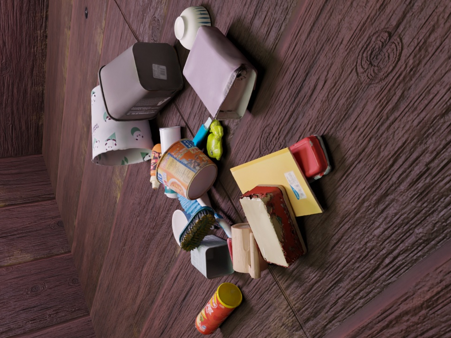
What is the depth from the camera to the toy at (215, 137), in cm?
114.9
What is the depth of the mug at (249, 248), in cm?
101.0
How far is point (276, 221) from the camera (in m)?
0.870
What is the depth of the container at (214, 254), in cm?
119.9
